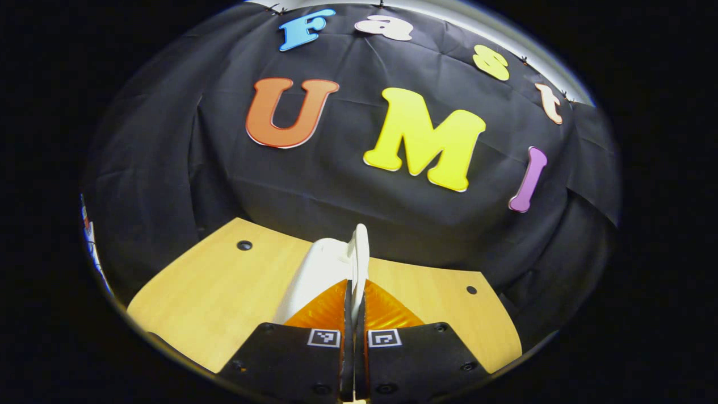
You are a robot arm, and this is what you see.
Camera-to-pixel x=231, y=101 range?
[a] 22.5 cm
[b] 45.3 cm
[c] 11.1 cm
b

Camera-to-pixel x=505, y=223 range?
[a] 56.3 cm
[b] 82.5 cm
a

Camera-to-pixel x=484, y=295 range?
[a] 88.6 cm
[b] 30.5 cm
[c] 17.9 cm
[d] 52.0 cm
d

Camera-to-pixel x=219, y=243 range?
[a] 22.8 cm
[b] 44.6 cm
b

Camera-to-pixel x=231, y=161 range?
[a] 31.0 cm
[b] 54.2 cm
b

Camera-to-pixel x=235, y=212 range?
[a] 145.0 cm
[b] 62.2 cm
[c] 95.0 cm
b

